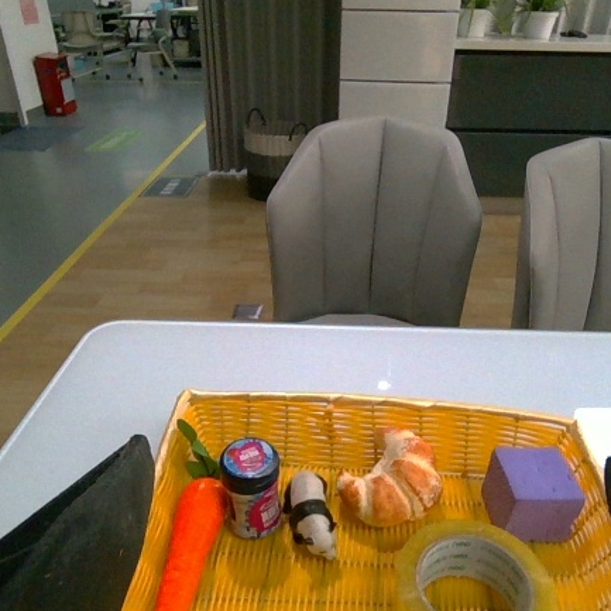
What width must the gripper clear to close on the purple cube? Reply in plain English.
Maybe 0.086 m.
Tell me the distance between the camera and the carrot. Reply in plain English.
It's roughly 0.451 m from the lens.
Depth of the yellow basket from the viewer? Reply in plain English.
I'd say 0.429 m.
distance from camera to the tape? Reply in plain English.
That's 0.432 m.
